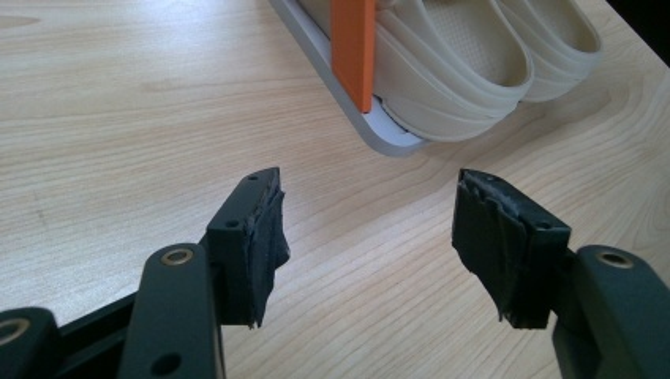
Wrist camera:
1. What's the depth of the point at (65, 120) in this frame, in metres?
0.159 m.
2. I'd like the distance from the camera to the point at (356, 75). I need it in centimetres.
20.3 cm.
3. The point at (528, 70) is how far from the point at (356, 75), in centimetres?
10.4 cm.
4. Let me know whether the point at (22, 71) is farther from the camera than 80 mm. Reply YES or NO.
YES.
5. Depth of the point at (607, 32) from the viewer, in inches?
18.0 in.
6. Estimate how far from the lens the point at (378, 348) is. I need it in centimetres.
16.4 cm.
